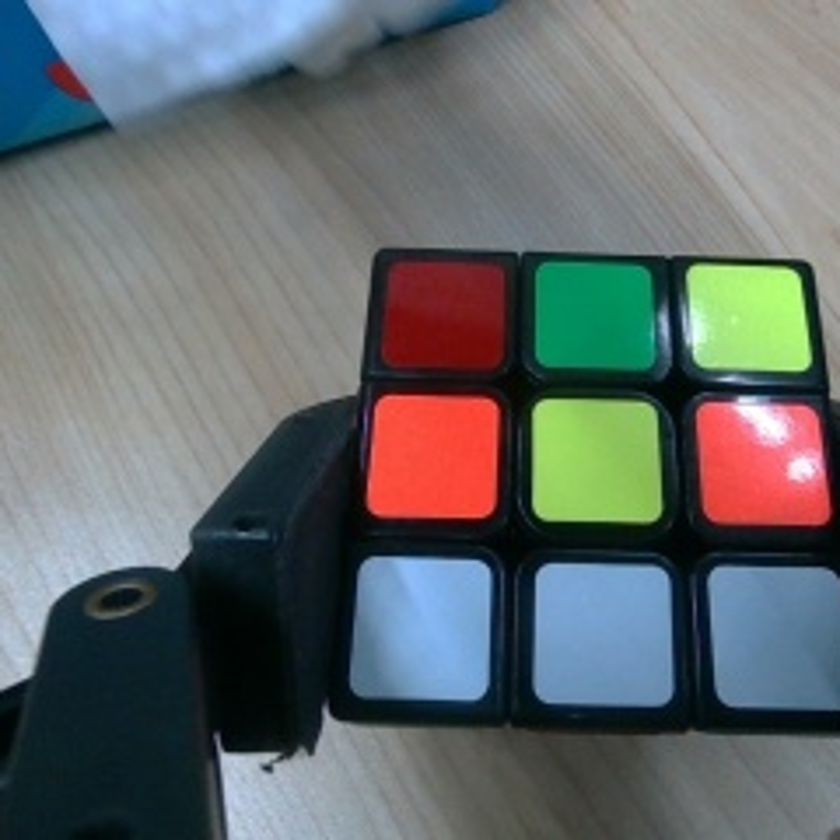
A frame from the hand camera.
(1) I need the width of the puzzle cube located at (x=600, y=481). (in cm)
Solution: Around 4.8 cm, I'd say.
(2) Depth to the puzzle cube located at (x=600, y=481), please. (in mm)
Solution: 76 mm.
